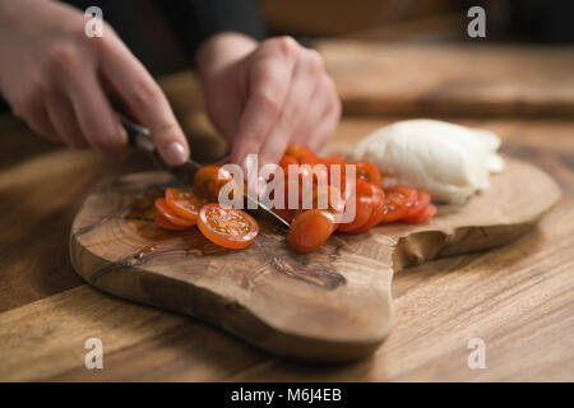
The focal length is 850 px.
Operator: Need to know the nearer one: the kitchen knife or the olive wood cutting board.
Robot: olive wood cutting board
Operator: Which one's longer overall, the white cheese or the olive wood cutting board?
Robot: olive wood cutting board
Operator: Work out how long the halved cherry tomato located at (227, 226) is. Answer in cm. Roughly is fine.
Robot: 3
